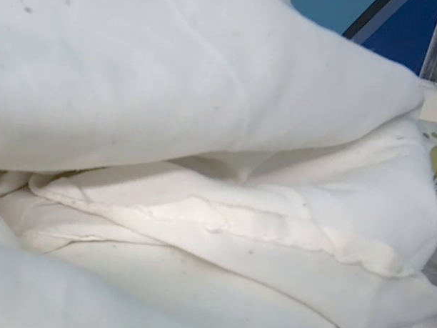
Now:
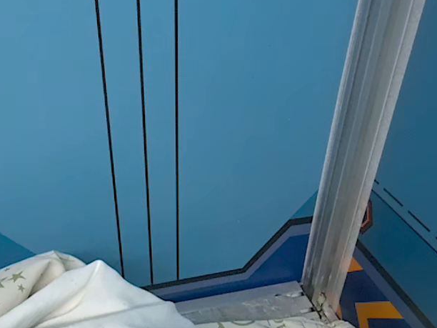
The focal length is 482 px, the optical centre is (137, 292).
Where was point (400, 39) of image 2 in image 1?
out of view
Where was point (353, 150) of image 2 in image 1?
out of view
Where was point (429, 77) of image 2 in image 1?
out of view
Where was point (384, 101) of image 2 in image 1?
out of view
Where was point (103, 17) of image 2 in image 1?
out of view
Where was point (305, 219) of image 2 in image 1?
out of view
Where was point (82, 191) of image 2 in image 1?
out of view
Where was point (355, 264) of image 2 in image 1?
out of view
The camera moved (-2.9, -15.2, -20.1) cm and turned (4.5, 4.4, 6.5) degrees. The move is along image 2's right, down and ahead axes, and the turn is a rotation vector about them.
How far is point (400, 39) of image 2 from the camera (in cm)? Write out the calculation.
Same point in image 1: out of view, so can't triangulate
Depth ≈ 45.5 cm
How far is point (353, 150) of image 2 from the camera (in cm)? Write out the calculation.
Same point in image 1: out of view, so can't triangulate
Depth ≈ 53.4 cm
